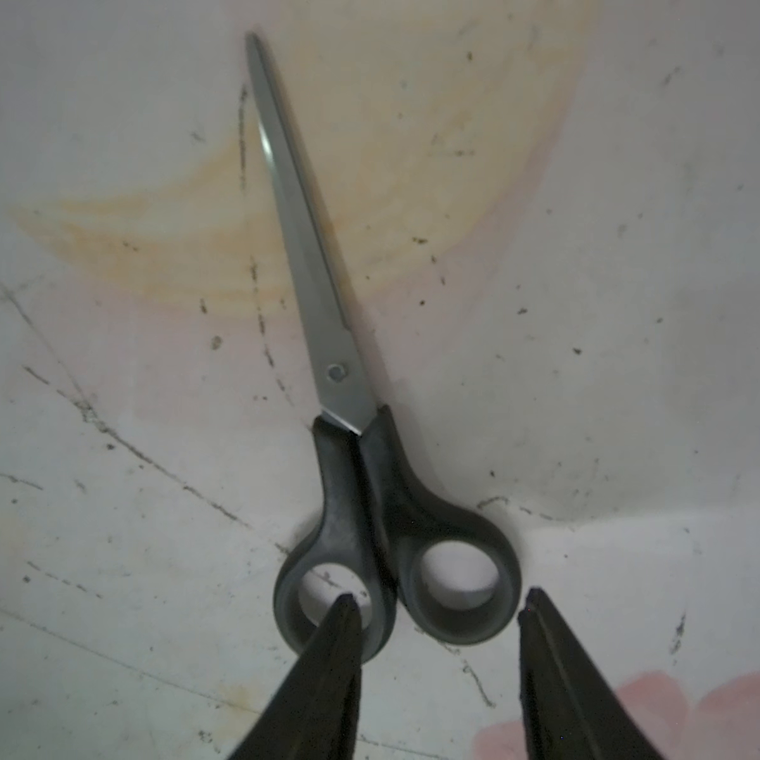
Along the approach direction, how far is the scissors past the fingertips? 16 millimetres
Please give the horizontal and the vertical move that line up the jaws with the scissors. Left 13 millimetres, then up 11 millimetres
